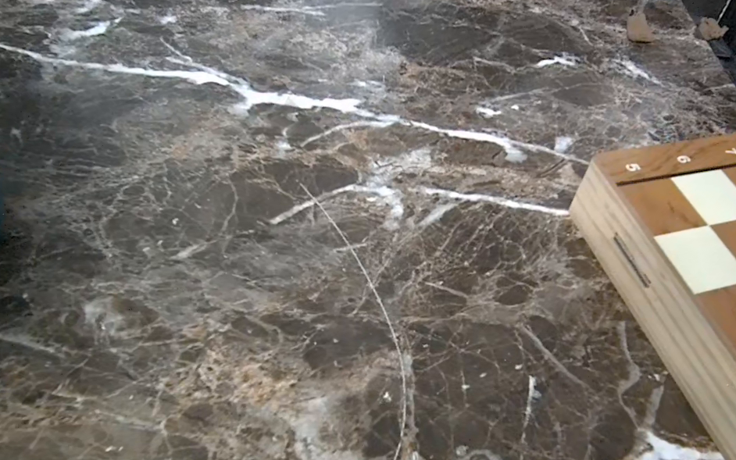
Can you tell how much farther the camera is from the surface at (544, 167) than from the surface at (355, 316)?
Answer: 6cm
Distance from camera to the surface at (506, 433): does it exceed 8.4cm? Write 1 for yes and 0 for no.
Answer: 1
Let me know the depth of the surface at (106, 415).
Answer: 16cm
